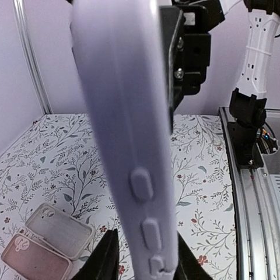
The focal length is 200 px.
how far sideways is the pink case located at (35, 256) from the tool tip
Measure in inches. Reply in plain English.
The lateral move that lines the hand up with the pink case located at (35, 256) is 7.7 inches to the left.
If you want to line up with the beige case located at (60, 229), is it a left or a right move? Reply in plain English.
Measured against the claw, the beige case located at (60, 229) lies left.
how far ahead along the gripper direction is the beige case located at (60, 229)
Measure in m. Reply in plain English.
Along the gripper's pointing direction, the beige case located at (60, 229) lies ahead of the fingertips by 0.166 meters.
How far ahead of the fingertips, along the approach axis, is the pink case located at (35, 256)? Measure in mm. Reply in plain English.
Moving straight along its axis, the tool tip reaches the level of the pink case located at (35, 256) after 99 millimeters.
